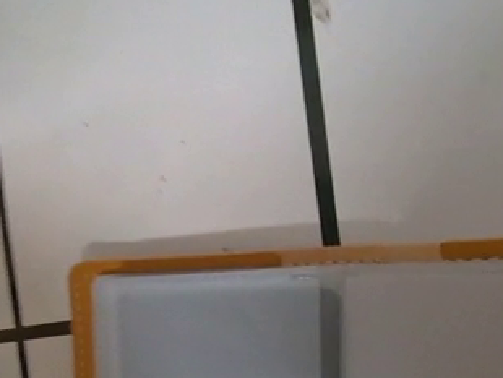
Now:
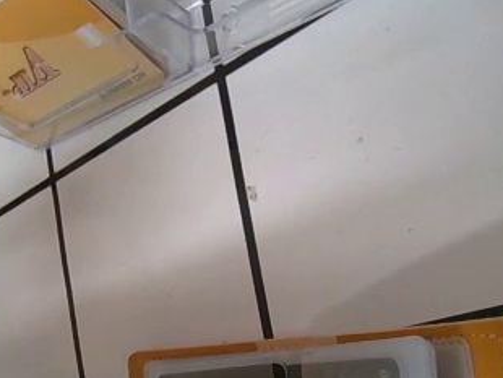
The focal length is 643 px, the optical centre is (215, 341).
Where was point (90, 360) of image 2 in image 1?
[26, 274]
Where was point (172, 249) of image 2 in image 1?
[170, 104]
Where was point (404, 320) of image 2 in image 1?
out of view
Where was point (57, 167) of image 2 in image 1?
out of view
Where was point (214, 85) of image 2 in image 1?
out of view
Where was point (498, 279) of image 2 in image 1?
out of view
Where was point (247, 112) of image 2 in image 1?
out of view
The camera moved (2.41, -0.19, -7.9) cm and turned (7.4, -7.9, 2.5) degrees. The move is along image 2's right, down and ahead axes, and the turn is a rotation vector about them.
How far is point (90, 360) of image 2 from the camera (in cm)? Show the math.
Same point in image 1: (26, 274)
Lens distortion: small
Without the rotation = (26, 274) rotated by (-7.4, 7.9, -2.5) degrees = (119, 364)
Shift in x = 119 − 90 = 29 px
Pixels from centre = 119 − 215 = -96 px
Depth = (focal length × move right − pixels from centre × move ahead) / shift = (643 × 2.41 − (-96) × (-7.9)) / 29 = (1549.63 − 758.4) / 29 = 791.23 / 29 = 27.3 cm
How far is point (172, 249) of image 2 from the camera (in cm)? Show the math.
Same point in image 1: (170, 104)
Lens distortion: small
Without the rotation = (170, 104) rotated by (-7.4, 7.9, -2.5) degrees = (251, 195)
Shift in x = 251 − 172 = 79 px
Pixels from centre = 251 − 215 = 36 px
Depth = (focal length × move right − pixels from centre × move ahead) / shift = (643 × 2.41 − 36 × (-7.9)) / 79 = (1549.63 − (-284.4)) / 79 = 1834.03 / 79 = 23.2 cm
